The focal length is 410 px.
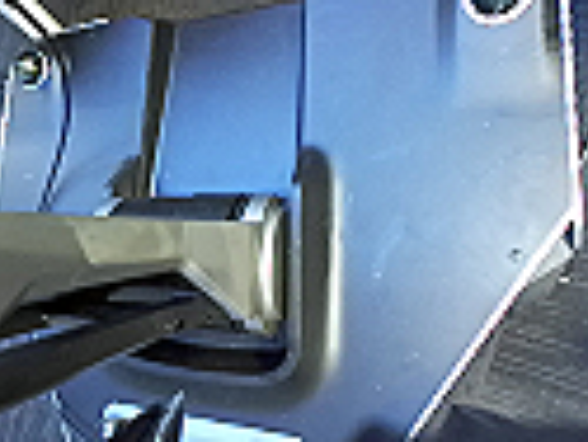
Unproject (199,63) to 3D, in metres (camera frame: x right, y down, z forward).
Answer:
(-0.119, -0.199, 0.509)

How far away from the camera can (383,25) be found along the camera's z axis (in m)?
0.428

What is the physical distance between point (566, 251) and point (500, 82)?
15.9cm

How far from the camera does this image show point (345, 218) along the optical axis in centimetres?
40.8

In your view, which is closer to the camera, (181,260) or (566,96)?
(181,260)

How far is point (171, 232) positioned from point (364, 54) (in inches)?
11.62

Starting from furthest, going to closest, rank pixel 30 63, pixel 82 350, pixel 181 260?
pixel 30 63 → pixel 181 260 → pixel 82 350

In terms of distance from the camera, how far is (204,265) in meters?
0.272

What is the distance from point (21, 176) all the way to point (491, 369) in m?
0.724

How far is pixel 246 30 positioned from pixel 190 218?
285 mm

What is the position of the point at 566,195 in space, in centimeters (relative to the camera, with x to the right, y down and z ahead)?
(22.8, -2.2, 37.6)

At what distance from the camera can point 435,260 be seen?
389mm

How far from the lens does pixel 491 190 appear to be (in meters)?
0.388

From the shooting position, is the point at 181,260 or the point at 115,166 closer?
the point at 181,260

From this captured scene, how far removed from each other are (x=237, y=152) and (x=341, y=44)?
158mm

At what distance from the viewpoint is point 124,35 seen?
0.500 m

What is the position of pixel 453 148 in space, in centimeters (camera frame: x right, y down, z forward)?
(14.5, -6.7, 39.9)

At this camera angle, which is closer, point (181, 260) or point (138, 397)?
point (181, 260)

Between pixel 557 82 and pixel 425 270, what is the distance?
199mm

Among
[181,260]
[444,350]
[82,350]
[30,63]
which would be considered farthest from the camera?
[30,63]

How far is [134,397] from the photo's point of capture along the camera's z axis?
0.429 metres

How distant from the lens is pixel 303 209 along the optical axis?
395 mm

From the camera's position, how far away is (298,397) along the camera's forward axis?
394 millimetres
